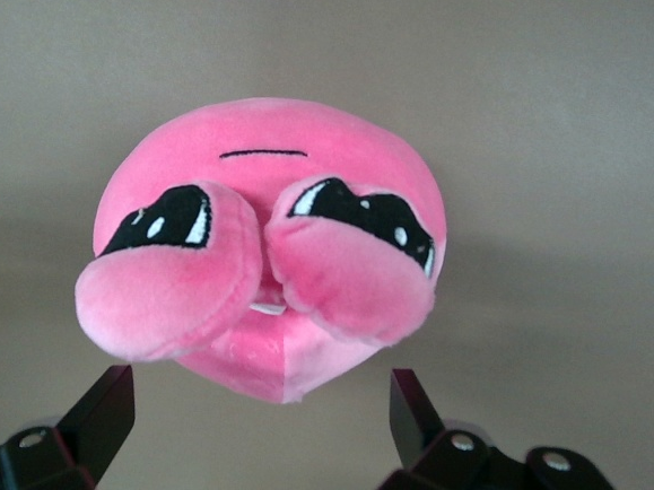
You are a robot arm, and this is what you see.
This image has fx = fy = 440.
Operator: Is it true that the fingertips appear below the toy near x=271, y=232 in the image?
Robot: Yes.
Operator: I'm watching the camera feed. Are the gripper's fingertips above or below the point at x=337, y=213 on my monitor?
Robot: In the picture, the gripper's fingertips are below the point at x=337, y=213.
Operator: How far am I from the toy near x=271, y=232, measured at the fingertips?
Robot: Estimated at 6.4 centimetres.
